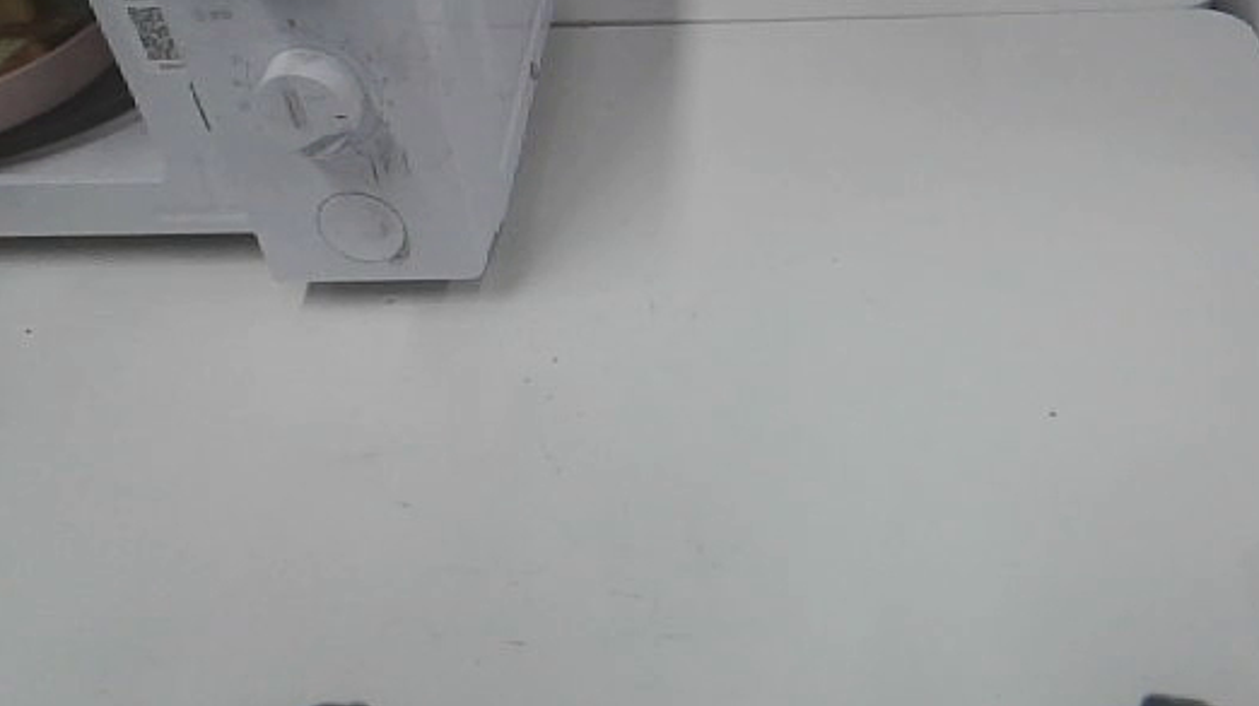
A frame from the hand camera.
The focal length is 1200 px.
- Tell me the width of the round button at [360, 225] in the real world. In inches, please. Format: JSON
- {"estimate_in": 1.4}
